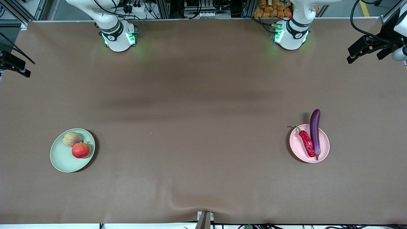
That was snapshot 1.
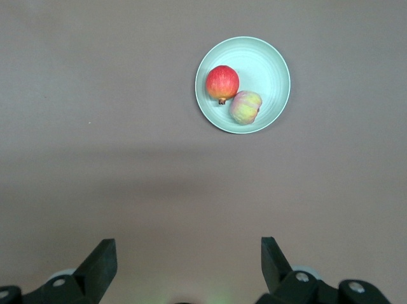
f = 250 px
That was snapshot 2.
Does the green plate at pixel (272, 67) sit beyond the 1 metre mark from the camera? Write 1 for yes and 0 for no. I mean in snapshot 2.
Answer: 0
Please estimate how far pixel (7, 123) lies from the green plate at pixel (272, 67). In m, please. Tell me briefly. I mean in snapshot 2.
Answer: The distance is about 0.69 metres.
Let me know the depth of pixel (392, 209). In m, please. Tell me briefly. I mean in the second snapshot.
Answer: Roughly 0.64 metres from the viewpoint.
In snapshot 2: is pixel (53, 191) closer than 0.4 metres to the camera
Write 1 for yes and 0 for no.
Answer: 0
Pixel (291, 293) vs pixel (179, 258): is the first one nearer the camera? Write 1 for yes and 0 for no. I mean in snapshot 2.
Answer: 1
